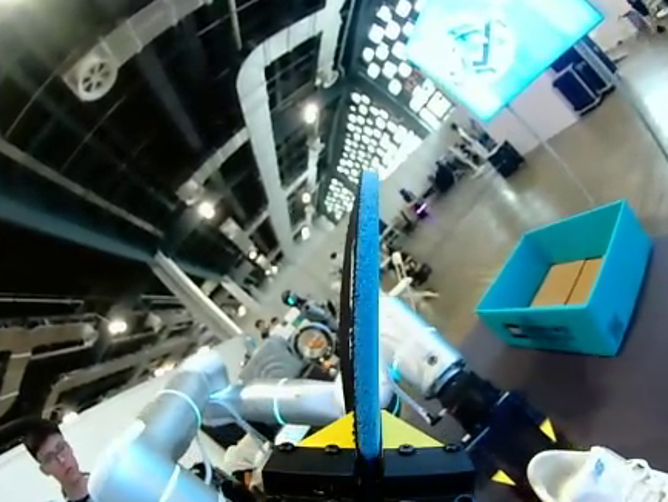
From where the picture was taken, point <148, 279> is about 6.55 meters away.
The range from the camera to point <296, 171> is 7.90 meters.
The distance of point <476, 128> from point <610, 127> is about 3.51 meters.
Measured from the camera, the farther of point <146, 62> and point <476, 128> is point <476, 128>.
Point <610, 127> appears at a camera distance of 2.78 meters.
